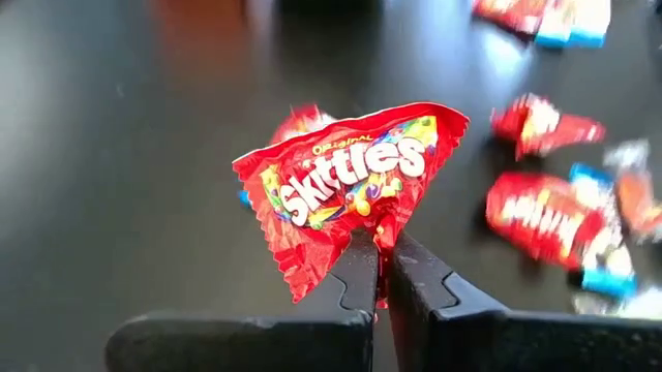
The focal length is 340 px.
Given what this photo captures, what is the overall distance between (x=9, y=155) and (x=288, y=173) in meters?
0.306

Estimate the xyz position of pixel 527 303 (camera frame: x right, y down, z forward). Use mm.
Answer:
(127, 75, 219)

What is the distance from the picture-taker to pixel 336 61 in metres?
0.334

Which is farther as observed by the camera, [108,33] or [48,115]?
[108,33]

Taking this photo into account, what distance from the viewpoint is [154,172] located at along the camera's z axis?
10.65 inches

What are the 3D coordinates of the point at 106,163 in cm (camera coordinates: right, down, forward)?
(-18.9, -2.1, 27.5)

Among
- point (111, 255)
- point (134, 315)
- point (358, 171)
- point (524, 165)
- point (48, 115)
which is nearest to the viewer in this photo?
point (358, 171)

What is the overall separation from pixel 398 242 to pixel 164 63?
336mm

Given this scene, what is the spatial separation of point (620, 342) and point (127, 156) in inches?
12.59

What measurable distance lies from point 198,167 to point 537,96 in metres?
0.310

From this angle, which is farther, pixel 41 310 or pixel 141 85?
pixel 141 85

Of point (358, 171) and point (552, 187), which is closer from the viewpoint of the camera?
point (358, 171)

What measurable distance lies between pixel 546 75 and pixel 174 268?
37.1 cm

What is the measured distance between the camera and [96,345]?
0.681 feet

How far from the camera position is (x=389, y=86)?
31.6 cm

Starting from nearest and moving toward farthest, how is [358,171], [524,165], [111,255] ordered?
[358,171]
[111,255]
[524,165]

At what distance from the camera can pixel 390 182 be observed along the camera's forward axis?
0.100 metres

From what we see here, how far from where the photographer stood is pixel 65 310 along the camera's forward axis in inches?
8.57

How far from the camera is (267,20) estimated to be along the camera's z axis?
36.7cm

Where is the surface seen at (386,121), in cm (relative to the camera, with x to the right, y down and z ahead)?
(1.6, -2.1, 10.4)

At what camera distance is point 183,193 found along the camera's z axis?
0.261 metres

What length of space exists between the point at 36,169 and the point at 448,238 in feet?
1.090

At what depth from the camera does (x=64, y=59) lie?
33.8cm
